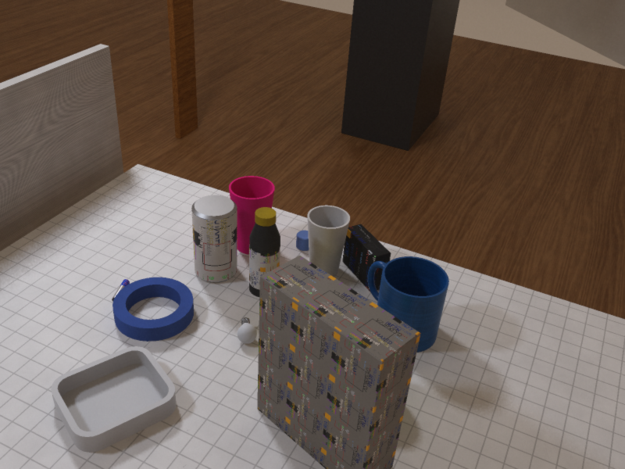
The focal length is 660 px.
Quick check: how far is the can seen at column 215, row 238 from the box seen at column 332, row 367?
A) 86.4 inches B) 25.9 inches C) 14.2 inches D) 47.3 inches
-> C
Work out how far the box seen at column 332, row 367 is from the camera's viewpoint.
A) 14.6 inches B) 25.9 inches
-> B
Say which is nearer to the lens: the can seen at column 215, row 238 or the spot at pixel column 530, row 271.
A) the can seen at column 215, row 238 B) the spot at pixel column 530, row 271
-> A
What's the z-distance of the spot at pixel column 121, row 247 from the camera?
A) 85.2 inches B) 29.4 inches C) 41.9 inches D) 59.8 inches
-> C
